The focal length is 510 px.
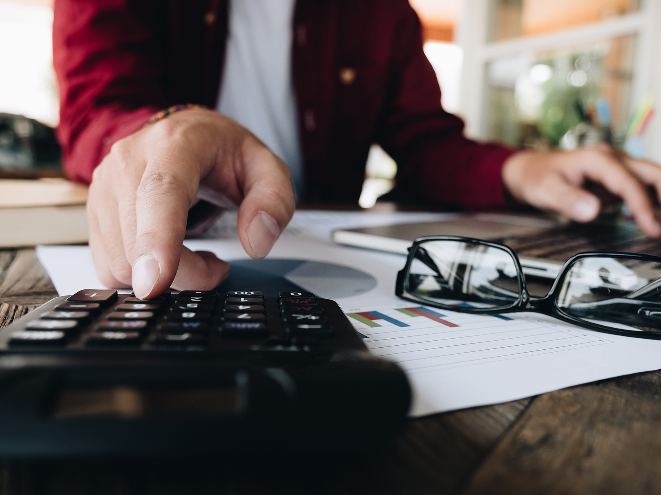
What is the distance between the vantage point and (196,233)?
1.61ft

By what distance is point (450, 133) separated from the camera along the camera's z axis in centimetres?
101

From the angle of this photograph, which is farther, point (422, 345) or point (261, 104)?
point (261, 104)

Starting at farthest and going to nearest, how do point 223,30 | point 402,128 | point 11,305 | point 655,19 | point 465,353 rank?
point 655,19 > point 402,128 > point 223,30 > point 11,305 > point 465,353

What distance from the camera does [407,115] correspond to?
1.06m

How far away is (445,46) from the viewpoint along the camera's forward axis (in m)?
6.02

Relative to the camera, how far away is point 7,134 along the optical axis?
1919mm

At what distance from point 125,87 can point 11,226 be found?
25cm

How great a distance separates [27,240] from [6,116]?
1.80 metres

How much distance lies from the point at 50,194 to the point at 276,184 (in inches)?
13.6

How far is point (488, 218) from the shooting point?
2.48 ft

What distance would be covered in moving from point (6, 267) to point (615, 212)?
0.76m

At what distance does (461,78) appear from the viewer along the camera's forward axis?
260 centimetres

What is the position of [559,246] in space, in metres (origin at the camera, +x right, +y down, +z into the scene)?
(0.21, 0.00, 0.46)

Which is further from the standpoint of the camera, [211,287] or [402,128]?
[402,128]

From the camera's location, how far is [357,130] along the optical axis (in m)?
1.07

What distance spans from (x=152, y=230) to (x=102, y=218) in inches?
3.6

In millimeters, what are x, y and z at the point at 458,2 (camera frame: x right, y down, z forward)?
(1200, -2308, 4836)

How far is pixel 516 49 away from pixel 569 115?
1.76ft

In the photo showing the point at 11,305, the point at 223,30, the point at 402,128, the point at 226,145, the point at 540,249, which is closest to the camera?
the point at 11,305

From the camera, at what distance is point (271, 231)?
1.07 feet

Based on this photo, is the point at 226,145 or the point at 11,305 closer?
the point at 11,305

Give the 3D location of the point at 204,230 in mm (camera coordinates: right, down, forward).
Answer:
(-118, -16, 478)
